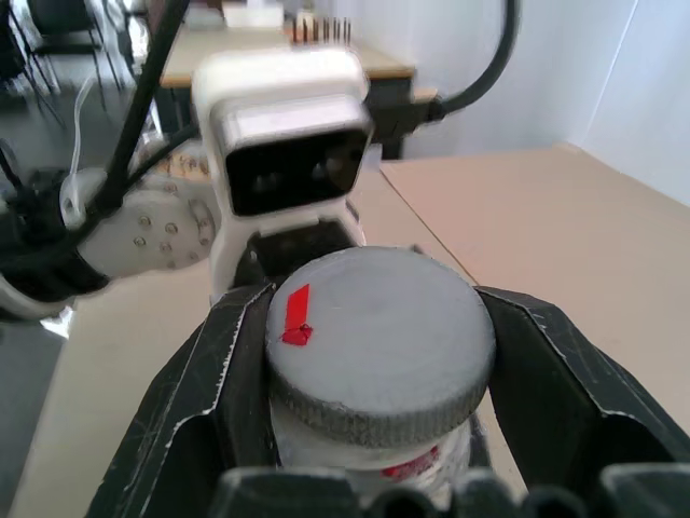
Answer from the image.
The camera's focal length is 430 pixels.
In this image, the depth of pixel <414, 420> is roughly 3 inches.
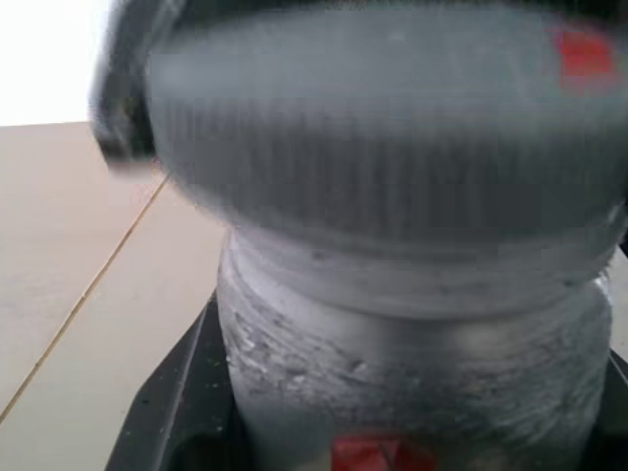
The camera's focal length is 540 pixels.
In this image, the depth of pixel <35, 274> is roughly 17 inches.
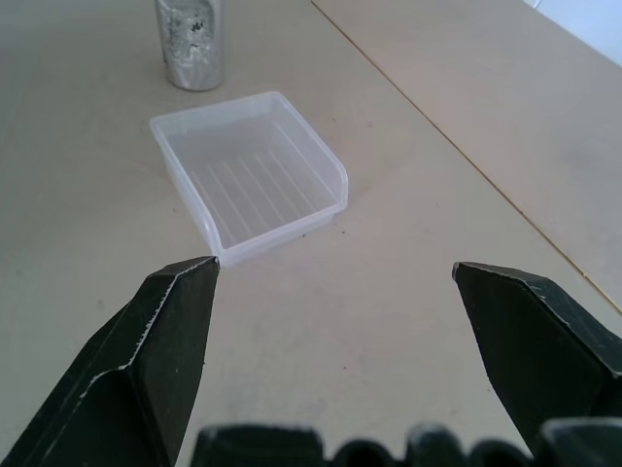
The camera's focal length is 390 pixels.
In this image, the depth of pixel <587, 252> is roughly 13 inches.
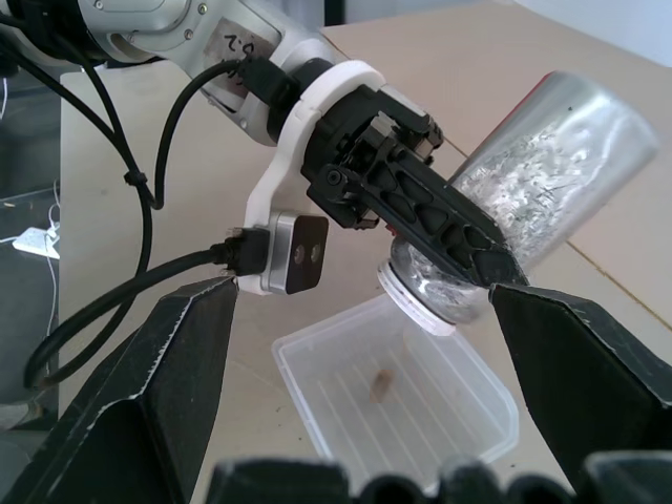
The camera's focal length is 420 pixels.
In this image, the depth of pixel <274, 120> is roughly 8 inches.
